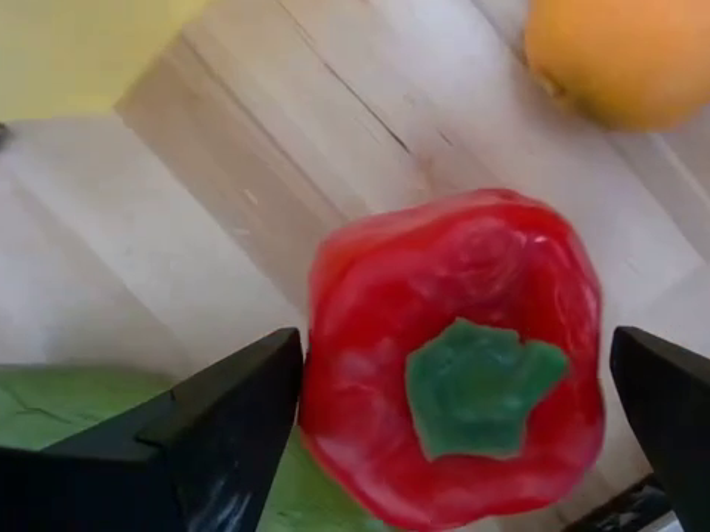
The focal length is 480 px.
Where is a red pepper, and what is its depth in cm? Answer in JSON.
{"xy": [450, 355], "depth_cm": 9.2}
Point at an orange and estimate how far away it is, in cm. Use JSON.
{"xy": [667, 53], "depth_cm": 10.5}
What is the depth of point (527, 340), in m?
0.092
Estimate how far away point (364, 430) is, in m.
0.094
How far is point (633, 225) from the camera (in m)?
0.160
